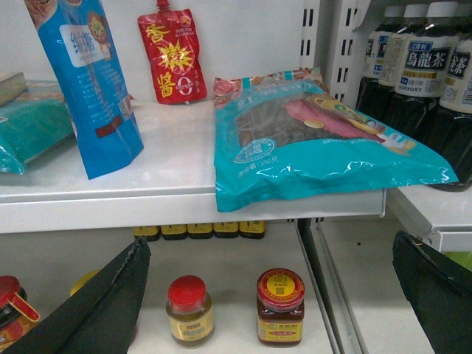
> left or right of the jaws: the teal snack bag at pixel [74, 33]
The answer is left.
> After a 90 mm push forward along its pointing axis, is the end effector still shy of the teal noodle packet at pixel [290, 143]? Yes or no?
Yes.
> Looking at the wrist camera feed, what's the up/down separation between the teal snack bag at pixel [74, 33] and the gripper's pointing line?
That's 54 mm up, gripper frame.
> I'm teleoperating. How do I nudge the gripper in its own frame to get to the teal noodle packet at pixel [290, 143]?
Move the gripper 38 mm right, 38 mm down and 185 mm forward.
